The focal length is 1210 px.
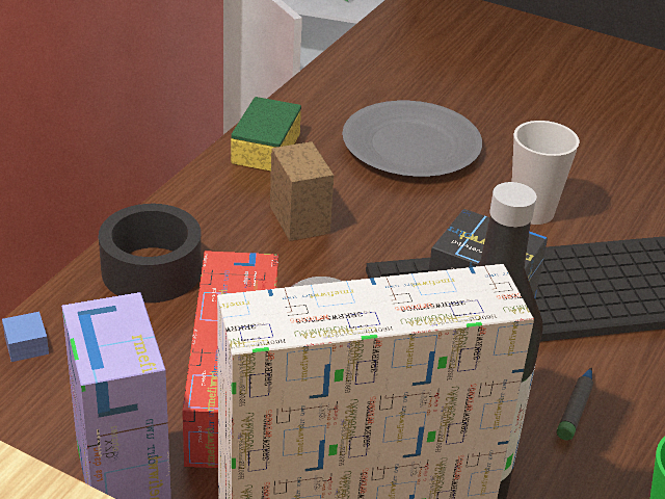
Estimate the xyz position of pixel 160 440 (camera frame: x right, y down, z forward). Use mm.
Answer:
(-132, 147, 928)

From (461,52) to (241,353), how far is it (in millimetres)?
1010

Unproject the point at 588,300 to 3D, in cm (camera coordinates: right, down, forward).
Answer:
(25.3, 5.1, 120.4)

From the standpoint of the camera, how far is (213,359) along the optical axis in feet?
3.388

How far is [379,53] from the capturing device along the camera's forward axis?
63.67 inches

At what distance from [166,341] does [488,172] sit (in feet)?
1.514

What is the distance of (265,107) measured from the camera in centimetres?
141.5

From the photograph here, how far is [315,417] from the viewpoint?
0.749 meters

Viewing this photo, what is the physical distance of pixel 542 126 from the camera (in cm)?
131.6

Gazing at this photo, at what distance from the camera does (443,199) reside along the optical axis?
4.456 ft

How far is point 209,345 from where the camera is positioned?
1.046 metres

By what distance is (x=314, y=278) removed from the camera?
1042 millimetres

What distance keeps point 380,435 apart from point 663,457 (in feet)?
0.974

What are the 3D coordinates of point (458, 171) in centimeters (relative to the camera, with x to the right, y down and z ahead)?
(14.6, -9.1, 140.5)

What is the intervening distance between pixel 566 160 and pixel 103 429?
604 mm

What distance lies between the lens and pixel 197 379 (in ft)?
3.319

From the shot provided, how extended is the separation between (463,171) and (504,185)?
0.557m

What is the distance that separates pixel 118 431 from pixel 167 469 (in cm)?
6.4
